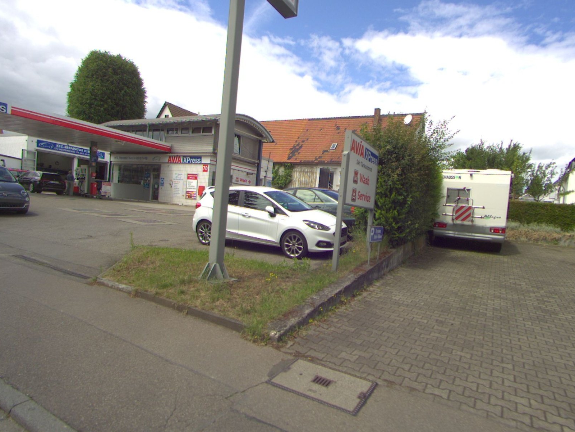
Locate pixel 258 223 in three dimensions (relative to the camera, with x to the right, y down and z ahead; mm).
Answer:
(-662, 154, 8194)

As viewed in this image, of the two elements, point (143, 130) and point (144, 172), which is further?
point (144, 172)

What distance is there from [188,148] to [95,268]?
21.4 meters

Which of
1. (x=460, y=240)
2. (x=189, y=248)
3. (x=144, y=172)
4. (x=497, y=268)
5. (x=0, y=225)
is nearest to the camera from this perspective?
(x=189, y=248)

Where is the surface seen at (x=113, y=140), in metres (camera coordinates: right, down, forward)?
(-11.27, -4.74, 24.08)

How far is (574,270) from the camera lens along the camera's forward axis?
9222 mm

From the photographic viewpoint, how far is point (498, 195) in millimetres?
10947

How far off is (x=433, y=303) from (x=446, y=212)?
6.96 m

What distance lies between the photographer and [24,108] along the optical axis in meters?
19.9

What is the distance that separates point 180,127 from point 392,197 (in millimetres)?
22799

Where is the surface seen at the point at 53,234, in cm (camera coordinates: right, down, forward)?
(-607, 47, 966)

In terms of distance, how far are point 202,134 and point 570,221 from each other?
2251 centimetres

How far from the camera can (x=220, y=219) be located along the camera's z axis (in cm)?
517

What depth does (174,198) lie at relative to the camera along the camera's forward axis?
2743 centimetres

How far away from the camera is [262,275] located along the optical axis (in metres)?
5.85

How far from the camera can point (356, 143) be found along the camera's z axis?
639 cm

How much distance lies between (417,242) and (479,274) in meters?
2.48

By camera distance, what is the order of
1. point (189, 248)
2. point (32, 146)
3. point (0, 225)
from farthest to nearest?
point (32, 146) → point (0, 225) → point (189, 248)

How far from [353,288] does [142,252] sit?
4.36 meters

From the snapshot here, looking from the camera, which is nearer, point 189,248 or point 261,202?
point 189,248

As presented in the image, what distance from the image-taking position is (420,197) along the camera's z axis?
7.95 m

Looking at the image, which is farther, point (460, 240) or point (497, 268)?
point (460, 240)

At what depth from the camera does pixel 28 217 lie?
39.8ft
